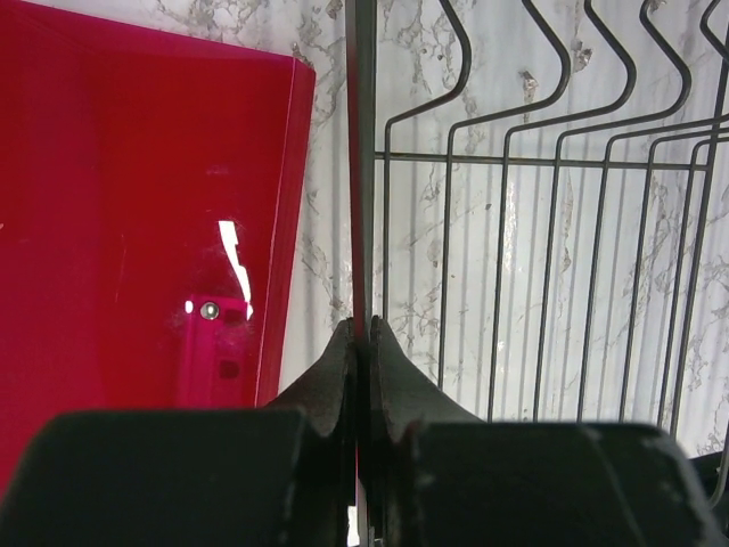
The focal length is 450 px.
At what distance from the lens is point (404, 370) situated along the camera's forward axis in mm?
99

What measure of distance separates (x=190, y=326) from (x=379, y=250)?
96 millimetres

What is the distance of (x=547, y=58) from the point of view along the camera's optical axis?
0.769ft

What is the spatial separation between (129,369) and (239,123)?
11.9 cm

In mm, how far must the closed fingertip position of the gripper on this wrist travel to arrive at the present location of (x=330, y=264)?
77

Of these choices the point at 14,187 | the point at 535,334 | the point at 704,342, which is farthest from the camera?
the point at 704,342

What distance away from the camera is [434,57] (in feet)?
0.712

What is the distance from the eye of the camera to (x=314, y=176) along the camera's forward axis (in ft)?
0.691

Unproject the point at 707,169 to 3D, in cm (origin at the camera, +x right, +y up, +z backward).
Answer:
(21.4, 6.7, -28.0)

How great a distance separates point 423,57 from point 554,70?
0.249 feet

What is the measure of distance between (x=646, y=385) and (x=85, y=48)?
1.188 ft

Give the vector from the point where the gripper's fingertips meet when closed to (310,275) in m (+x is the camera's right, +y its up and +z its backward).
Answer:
(-0.028, 0.019, -0.069)

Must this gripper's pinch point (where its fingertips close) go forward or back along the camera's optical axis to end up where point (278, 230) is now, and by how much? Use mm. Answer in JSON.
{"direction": "forward", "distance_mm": 55}

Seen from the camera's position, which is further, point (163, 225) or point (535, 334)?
point (535, 334)

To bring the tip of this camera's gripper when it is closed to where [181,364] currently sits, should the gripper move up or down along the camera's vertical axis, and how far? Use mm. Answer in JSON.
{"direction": "down", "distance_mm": 22}

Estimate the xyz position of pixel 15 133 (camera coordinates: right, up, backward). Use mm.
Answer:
(-139, 55, -173)

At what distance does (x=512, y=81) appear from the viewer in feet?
0.758

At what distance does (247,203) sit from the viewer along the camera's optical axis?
0.199m

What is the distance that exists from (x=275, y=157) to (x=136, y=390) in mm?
122

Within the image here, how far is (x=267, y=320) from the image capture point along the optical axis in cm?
21.1

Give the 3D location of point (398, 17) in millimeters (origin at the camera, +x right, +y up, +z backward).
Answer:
(13, 121, -209)

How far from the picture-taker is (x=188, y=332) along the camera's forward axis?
20.2 cm

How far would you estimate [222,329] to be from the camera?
8.08 inches

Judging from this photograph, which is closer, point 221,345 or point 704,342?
point 221,345

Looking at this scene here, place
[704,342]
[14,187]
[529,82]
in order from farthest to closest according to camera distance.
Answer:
[704,342]
[529,82]
[14,187]

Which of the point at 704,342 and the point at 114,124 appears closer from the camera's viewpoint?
the point at 114,124
